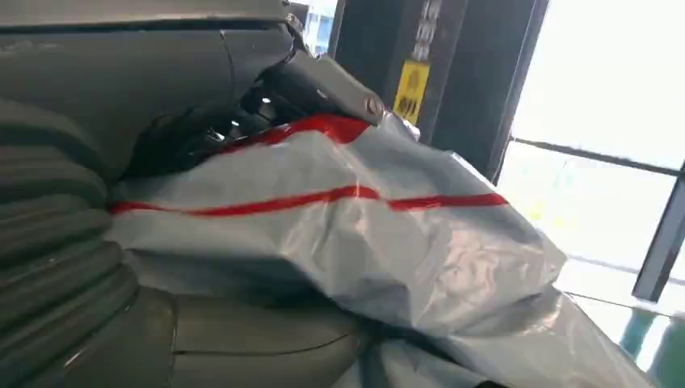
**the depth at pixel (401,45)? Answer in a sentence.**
The estimated depth of pixel (401,45) from the camera is 11.0 inches.

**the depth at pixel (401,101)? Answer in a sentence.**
The estimated depth of pixel (401,101) from the camera is 11.2 inches.

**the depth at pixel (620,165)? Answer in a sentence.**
The estimated depth of pixel (620,165) from the camera is 58.0 inches.

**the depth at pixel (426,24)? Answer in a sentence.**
The estimated depth of pixel (426,24) from the camera is 10.8 inches.

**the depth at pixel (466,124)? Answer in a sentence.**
The estimated depth of pixel (466,124) from the camera is 10.9 inches.

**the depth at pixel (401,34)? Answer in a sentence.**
The estimated depth of pixel (401,34) from the camera is 11.0 inches.

